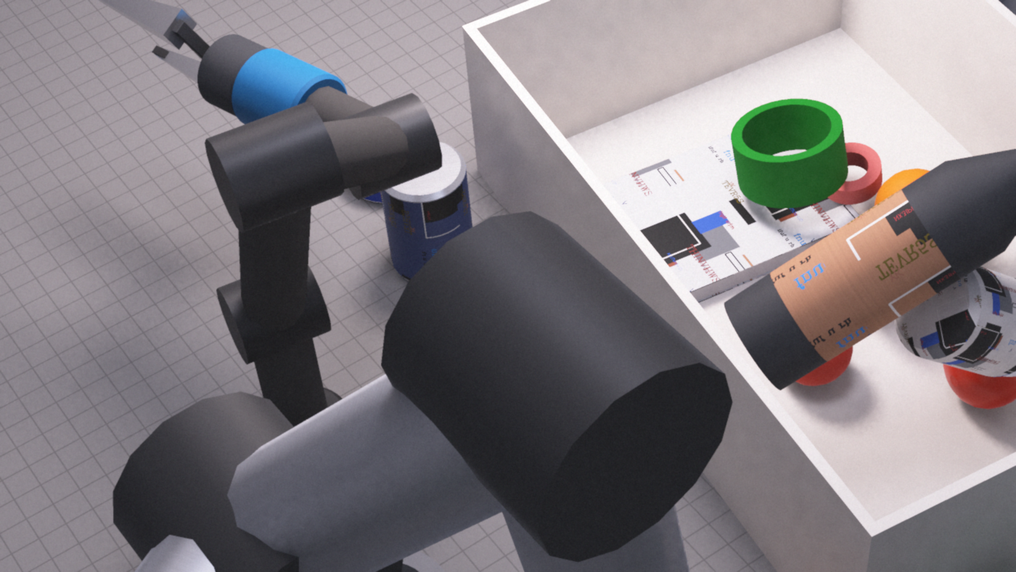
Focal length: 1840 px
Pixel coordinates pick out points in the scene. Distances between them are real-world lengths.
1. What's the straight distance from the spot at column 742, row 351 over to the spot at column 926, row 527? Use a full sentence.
A string stretched from the spot at column 742, row 351 to the spot at column 926, row 527 would measure 0.33 metres.
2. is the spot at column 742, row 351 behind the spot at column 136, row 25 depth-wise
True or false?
false
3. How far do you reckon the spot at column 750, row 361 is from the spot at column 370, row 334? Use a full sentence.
The spot at column 370, row 334 lies at a distance from the spot at column 750, row 361 of about 0.32 metres.
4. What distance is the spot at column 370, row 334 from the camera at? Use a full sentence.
From where the picture was taken, the spot at column 370, row 334 is about 1.56 metres away.
